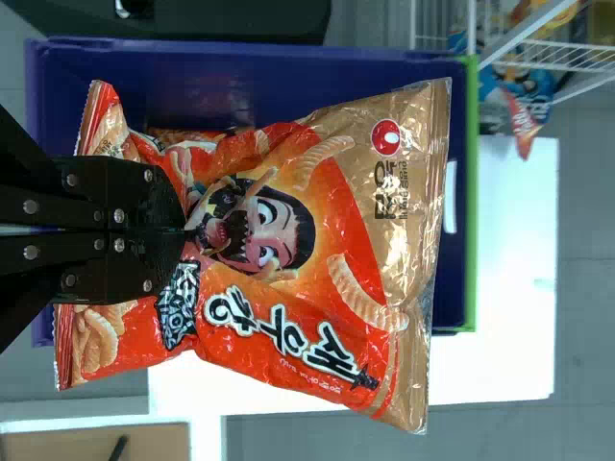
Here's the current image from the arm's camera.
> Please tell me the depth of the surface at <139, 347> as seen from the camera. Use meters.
0.193
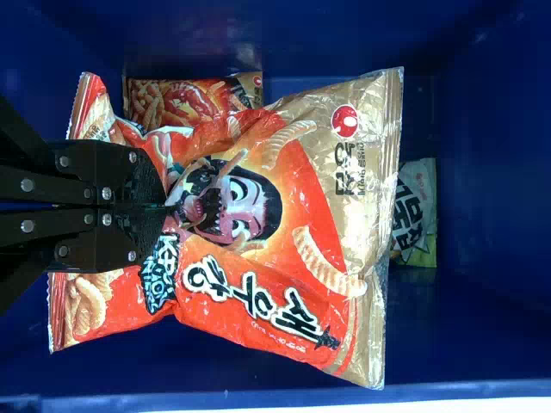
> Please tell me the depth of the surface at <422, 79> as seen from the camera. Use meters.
0.288
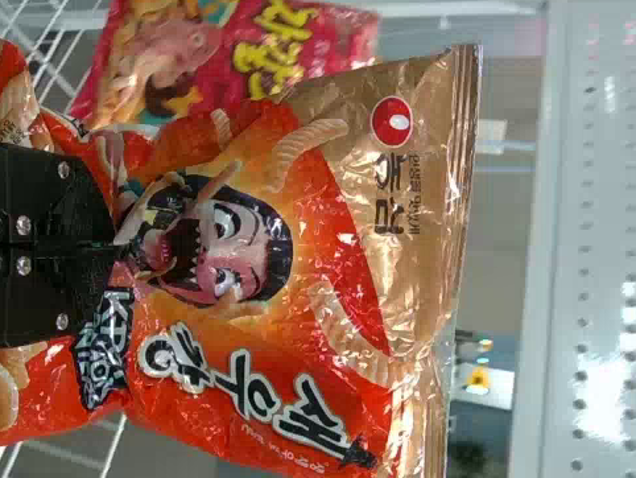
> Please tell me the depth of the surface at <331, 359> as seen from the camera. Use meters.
0.159
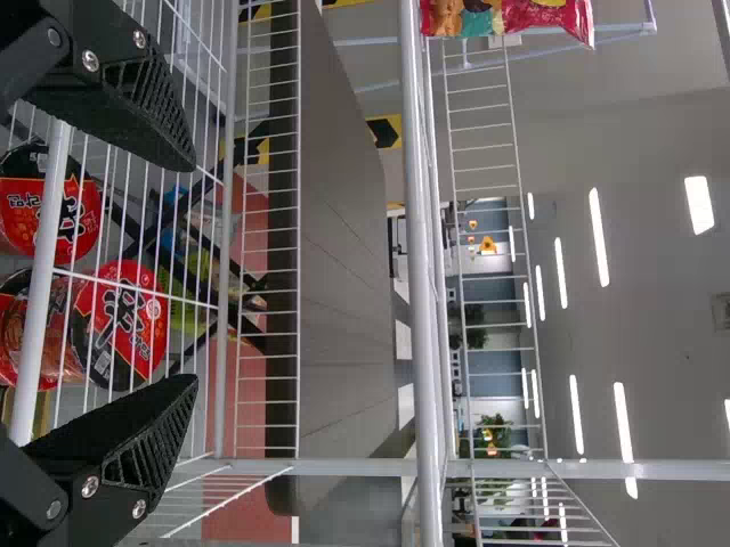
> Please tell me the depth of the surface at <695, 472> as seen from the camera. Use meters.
0.427
